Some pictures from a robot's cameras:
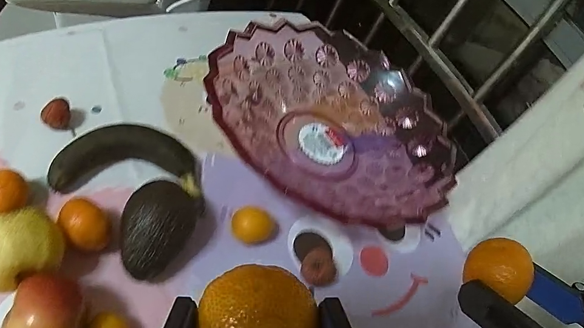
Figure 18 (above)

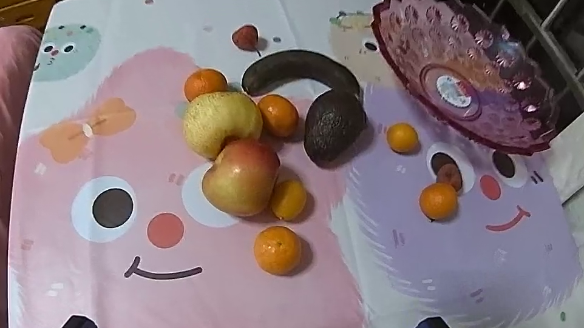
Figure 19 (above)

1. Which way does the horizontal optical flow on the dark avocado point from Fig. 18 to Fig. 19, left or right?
Right.
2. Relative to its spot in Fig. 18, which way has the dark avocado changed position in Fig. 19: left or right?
Right.
